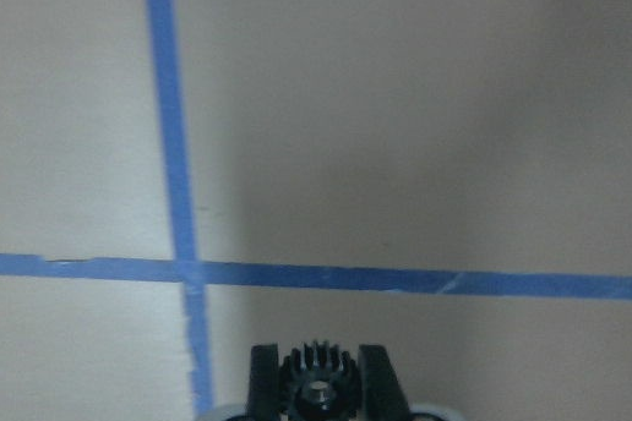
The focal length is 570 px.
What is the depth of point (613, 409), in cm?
22.7
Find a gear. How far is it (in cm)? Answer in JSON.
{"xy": [317, 377], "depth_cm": 14.0}
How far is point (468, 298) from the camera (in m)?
0.222
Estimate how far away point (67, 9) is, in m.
0.212
